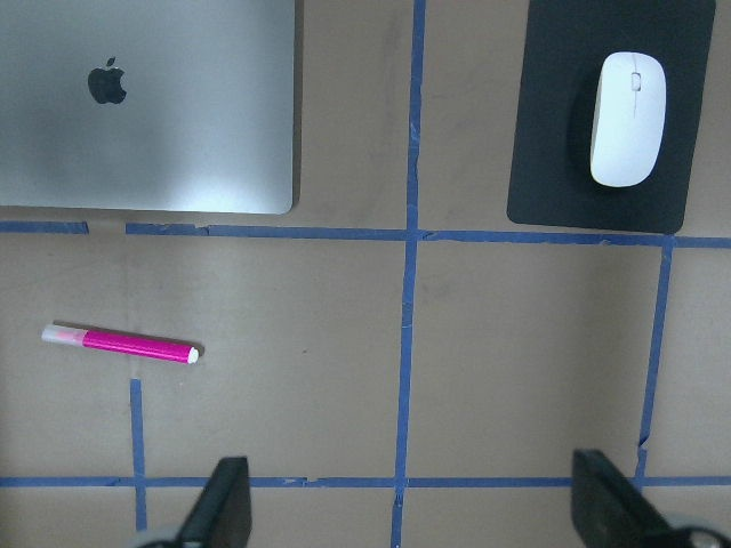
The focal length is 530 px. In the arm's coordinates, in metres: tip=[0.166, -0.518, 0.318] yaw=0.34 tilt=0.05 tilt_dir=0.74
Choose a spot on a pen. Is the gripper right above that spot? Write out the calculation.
Pen: pixel (120, 341)
Spot straight below the gripper: (364, 306)
Offset right in the picture ≈ -0.216 m
Offset up in the picture ≈ -0.024 m
Picture right, in the arm's axes = (cos(yaw), sin(yaw)) = (cos(0.34), sin(0.34)) = (0.943, 0.333)
Picture up, in the arm's axes = (-sin(yaw), cos(yaw)) = (-0.333, 0.943)
Move = offset right × picture right + offset up × picture up = -0.216 × (0.943, 0.333) + (-0.024) × (-0.333, 0.943) = (-0.196, -0.095) m
New position = tip + move = (0.166, -0.518) + (-0.196, -0.095) = (-0.030, -0.613) m
Length of the move = √((-0.196)² + (-0.095)²) = 0.218 m
Lined up (within 0.02 m)? 0.218 ≥ 0.02, so no
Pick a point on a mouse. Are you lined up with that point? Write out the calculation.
Mouse: pixel (625, 118)
Spot straight below the gripper: (364, 306)
Offset right in the picture ≈ 0.223 m
Offset up in the picture ≈ 0.159 m
Picture right, in the arm's axes = (cos(yaw), sin(yaw)) = (cos(0.34), sin(0.34)) = (0.943, 0.333)
Picture up, in the arm's axes = (-sin(yaw), cos(yaw)) = (-0.333, 0.943)
Move = offset right × picture right + offset up × picture up = 0.223 × (0.943, 0.333) + 0.159 × (-0.333, 0.943) = (0.157, 0.224) m
New position = tip + move = (0.166, -0.518) + (0.157, 0.224) = (0.323, -0.294) m
Length of the move = √(0.157² + 0.224²) = 0.274 m
Lined up (within 0.02 m)? 0.274 ≥ 0.02, so no
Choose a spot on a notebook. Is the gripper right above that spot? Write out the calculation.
Notebook: pixel (149, 113)
Spot straight below the gripper: (364, 306)
Offset right in the picture ≈ -0.175 m
Offset up in the picture ≈ 0.169 m
Picture right, in the arm's axes = (cos(yaw), sin(yaw)) = (cos(0.34), sin(0.34)) = (0.943, 0.333)
Picture up, in the arm's axes = (-sin(yaw), cos(yaw)) = (-0.333, 0.943)
Move = offset right × picture right + offset up × picture up = -0.175 × (0.943, 0.333) + 0.169 × (-0.333, 0.943) = (-0.221, 0.101) m
New position = tip + move = (0.166, -0.518) + (-0.221, 0.101) = (-0.055, -0.417) m
Length of the move = √((-0.221)² + 0.101²) = 0.243 m
Lined up (within 0.02 m)? 0.243 ≥ 0.02, so no
